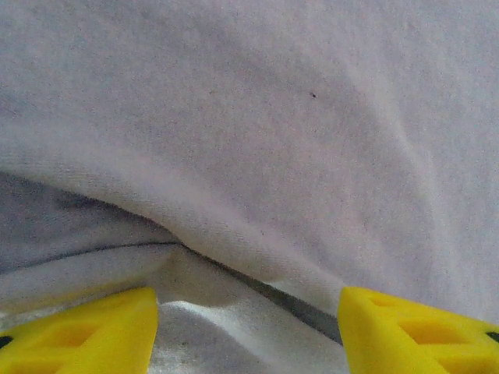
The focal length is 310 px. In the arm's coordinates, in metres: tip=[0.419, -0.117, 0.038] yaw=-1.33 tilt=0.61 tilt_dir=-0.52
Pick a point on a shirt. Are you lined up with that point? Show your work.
Shirt: pixel (273, 140)
Where the gripper would land if lowered straight down: (230, 289)
Offset right in the picture ≈ 0.017 m
Offset up in the picture ≈ 0.051 m
Picture right, in the arm's axes = (cos(yaw), sin(yaw)) = (cos(-1.33), sin(-1.33)) = (0.238, -0.971)
Picture up, in the arm's axes = (-sin(yaw), cos(yaw)) = (0.971, 0.238)
Move = offset right * picture right + offset up * picture up = 0.017 * (0.238, -0.971) + 0.051 * (0.971, 0.238) = (0.054, -0.004) m
Goal = tip + move = (0.419, -0.117) + (0.054, -0.004) = (0.473, -0.121) m
Distance to move = sqrt(0.054^2 + (-0.004)^2) = 0.054 m
Lined up (within 0.02 m)? 0.054 >= 0.02, so no
